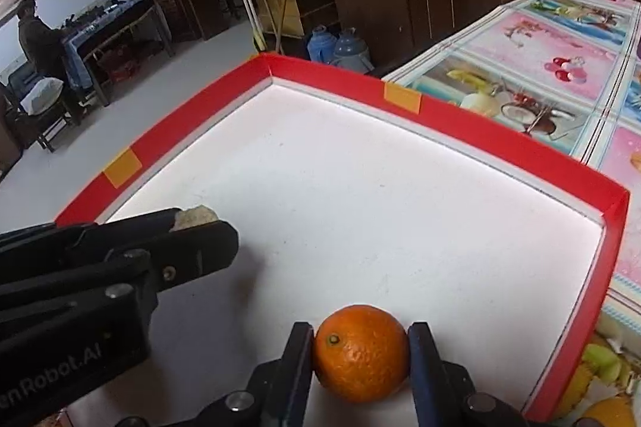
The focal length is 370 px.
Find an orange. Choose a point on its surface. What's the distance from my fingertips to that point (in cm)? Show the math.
Where the fingertips would meet: at (360, 344), depth ≈ 12.9 cm
Orange: at (361, 354), depth ≈ 10.5 cm
Ahead = object depth - fingertip depth = 10.5 - 12.9 = -2.4 cm
Right of the fingertips ≈ 0.0 cm
Down from the fingertips ≈ -0.4 cm
Distance = √(ahead² + right² + down²) = √((-2.4)² + 0.0² + (-0.4)²) = 2.4 cm
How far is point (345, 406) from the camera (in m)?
0.125
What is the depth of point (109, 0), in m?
2.752
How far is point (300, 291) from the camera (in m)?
0.156
